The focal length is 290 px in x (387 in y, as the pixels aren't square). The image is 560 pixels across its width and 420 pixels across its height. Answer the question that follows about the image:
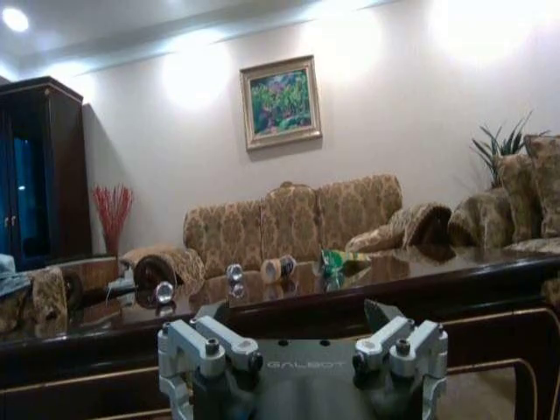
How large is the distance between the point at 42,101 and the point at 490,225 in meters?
3.77

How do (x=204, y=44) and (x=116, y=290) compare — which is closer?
(x=116, y=290)

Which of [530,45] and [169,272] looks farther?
[530,45]

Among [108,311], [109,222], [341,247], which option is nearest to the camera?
[108,311]

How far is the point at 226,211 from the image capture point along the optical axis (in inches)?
106.10

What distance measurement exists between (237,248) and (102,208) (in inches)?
57.40

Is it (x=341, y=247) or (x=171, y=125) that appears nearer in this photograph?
(x=341, y=247)

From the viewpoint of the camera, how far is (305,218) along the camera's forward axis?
2.59 m

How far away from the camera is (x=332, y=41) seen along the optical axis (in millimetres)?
2964

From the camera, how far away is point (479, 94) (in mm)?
2825

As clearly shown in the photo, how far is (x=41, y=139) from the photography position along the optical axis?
273.9 cm

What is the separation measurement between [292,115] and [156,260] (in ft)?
5.66

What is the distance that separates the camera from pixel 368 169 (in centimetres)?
288.4

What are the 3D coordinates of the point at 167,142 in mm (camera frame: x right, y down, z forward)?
(-1249, -594, 3060)

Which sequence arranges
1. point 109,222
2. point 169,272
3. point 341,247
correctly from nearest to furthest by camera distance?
point 169,272
point 341,247
point 109,222

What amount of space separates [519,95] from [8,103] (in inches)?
197.67

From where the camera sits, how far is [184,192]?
9.914ft

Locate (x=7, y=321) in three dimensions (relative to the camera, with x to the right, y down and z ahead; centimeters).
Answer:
(-138.0, 39.9, 141.3)

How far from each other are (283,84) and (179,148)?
1217 millimetres

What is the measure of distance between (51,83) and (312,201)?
268.3 centimetres

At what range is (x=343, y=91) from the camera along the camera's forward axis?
2.94m

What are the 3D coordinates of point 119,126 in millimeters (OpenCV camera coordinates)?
(-1801, -735, 3104)

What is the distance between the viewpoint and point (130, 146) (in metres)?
3.09
